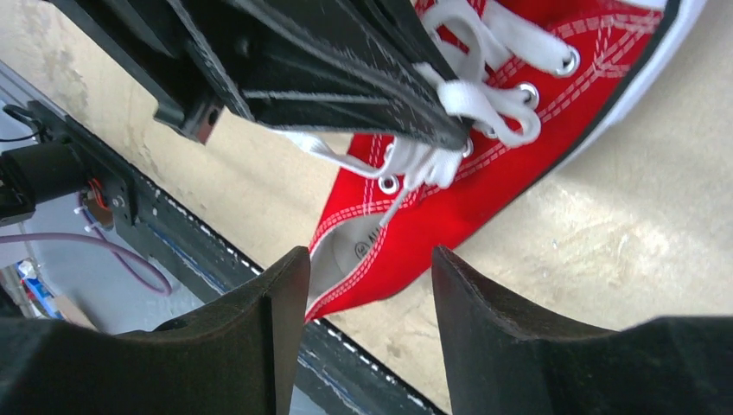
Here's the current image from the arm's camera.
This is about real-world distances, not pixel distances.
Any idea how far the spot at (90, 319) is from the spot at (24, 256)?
around 0.365 metres
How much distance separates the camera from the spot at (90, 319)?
around 0.746 metres
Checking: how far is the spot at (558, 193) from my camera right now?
around 0.179 metres
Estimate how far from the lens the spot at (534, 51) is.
around 0.121 metres
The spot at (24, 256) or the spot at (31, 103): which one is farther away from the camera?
the spot at (24, 256)
